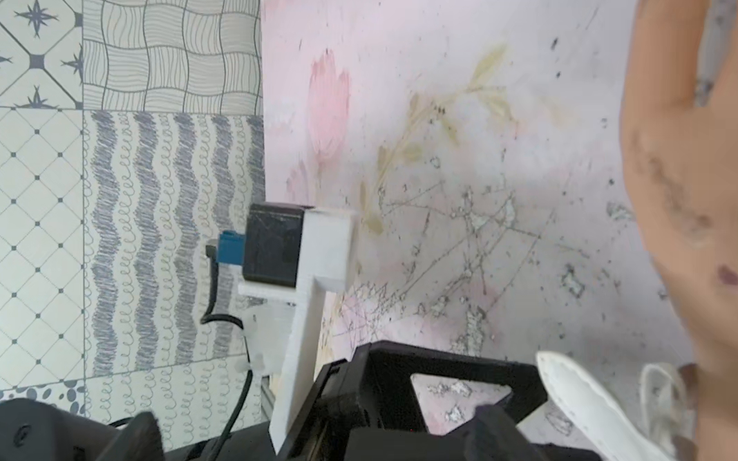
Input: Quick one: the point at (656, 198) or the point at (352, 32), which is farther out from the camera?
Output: The point at (352, 32)
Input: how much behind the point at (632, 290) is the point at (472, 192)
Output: 7.6 cm
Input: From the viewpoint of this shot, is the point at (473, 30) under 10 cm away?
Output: No
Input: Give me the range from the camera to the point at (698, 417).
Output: 14.4 cm
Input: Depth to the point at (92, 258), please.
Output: 62.8 cm
